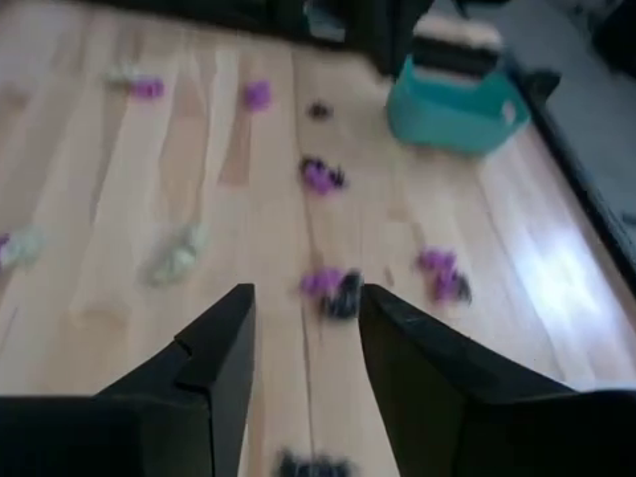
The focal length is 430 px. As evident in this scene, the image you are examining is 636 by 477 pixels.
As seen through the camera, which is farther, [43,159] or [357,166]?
[357,166]

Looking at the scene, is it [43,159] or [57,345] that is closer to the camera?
[57,345]

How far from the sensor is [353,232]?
16.36 inches

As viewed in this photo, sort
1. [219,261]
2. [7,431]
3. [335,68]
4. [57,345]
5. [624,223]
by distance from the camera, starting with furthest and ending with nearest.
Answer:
1. [624,223]
2. [335,68]
3. [219,261]
4. [57,345]
5. [7,431]

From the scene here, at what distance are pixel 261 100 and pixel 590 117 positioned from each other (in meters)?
2.757

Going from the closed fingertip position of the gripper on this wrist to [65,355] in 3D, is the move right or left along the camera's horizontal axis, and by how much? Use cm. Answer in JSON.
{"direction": "left", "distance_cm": 16.9}

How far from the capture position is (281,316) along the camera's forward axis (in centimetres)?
34.1

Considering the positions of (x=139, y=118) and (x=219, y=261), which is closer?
(x=219, y=261)

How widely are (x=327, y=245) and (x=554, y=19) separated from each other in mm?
3952

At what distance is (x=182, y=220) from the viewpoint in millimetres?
366

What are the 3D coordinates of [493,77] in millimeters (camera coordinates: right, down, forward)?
(219, -202, 561)

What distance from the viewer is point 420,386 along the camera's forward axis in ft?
0.251

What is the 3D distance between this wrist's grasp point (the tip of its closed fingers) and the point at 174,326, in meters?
0.230

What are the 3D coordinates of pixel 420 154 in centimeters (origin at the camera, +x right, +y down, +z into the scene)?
(11.9, -9.9, 52.0)

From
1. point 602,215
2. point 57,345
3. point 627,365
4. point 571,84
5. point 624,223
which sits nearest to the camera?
point 57,345

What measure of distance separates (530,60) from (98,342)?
10.683ft

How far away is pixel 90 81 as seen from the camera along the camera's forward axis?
1.419 ft

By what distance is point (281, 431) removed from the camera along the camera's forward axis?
0.290 metres

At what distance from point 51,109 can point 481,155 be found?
0.484 metres

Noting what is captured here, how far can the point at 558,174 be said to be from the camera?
1.893 ft

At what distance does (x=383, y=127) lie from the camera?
53.0cm

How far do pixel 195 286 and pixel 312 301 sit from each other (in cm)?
9.5

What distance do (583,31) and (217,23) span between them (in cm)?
385.9

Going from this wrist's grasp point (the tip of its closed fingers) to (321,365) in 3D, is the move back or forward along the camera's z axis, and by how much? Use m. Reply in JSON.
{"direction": "forward", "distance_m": 0.217}

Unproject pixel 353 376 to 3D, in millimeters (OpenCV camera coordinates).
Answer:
(25, 104, 329)

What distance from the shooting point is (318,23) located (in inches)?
23.30

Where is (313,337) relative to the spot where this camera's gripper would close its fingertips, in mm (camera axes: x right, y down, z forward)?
(-5, 59, 229)
